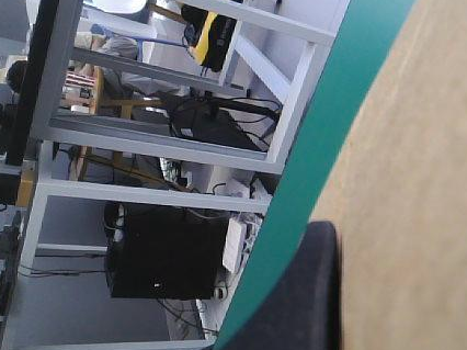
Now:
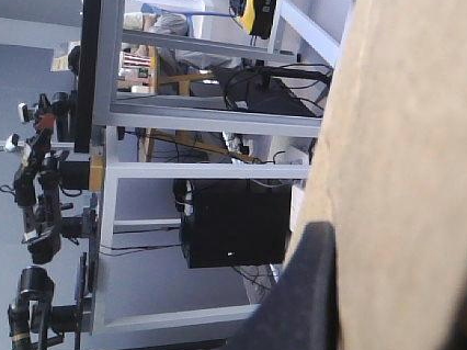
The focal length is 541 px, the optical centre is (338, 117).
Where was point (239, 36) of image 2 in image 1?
[189, 66]
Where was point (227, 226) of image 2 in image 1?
[157, 255]
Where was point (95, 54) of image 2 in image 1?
[42, 67]
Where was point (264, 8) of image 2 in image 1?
[219, 41]
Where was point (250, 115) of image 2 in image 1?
[194, 143]
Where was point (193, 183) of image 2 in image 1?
[126, 208]
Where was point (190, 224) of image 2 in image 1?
[118, 250]
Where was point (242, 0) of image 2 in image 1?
[197, 31]
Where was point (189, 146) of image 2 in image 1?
[125, 171]
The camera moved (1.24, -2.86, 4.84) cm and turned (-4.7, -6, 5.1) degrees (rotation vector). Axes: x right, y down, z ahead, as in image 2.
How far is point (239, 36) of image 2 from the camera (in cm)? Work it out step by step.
Match in image 1: (189, 66)
Lens distortion: small
With the camera's turn undone = (189, 66) rotated by (4.7, 6, -5.1) degrees = (241, 33)
Disparity in y = 33 − 36 = -3 px, too small to triangulate
Depth by eye ≈ 370.6 cm
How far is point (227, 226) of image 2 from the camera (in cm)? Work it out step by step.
Match in image 1: (157, 255)
Lens distortion: small
With the camera's turn undone = (157, 255) rotated by (4.7, 6, -5.1) degrees = (231, 218)
Disparity in y = 218 − 226 = -8 px, too small to triangulate
Depth by eye ≈ 232.8 cm
